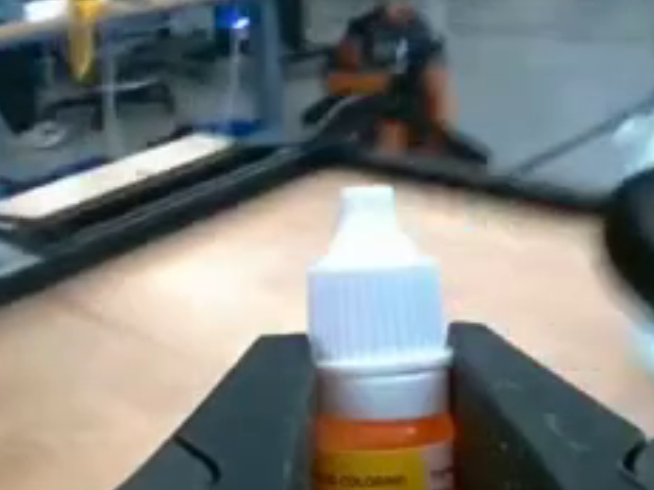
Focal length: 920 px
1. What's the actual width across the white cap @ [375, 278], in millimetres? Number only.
14
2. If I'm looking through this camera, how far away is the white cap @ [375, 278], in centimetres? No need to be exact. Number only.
10
